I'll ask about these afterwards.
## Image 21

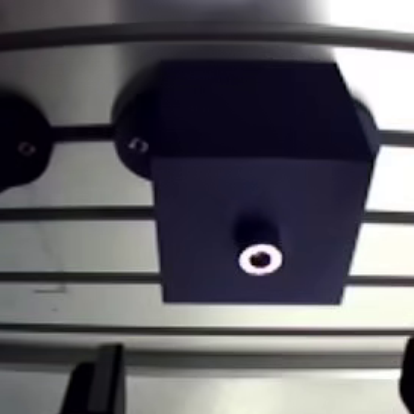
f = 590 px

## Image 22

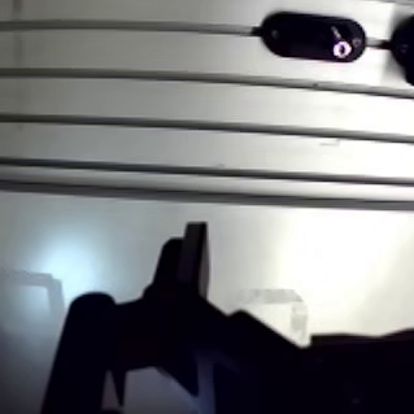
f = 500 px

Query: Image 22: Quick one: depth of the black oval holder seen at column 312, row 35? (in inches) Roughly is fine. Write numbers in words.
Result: Eighteen inches.
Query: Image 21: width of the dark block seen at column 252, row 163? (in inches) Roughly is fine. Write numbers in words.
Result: Three inches.
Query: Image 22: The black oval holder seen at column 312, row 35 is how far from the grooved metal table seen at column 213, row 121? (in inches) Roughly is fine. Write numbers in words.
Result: Five inches.
